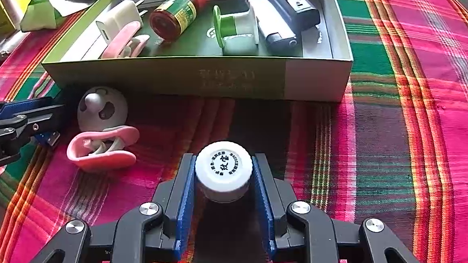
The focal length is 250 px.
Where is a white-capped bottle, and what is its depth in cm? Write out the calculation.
Location: (223, 169)
Opposite edges: (195, 164), (250, 179)
Span in the image = sqrt((250 - 195)^2 + (179 - 164)^2) = 57 px
Actual span: about 2.6 cm
Depth = focal length * actual span / span in the image = 250 * 2.6 / 57 = 11.4 cm
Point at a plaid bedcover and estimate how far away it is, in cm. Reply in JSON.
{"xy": [424, 79], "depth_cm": 13.8}
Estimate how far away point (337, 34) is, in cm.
15.2
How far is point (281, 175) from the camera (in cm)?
12.2
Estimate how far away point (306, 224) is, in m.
0.069
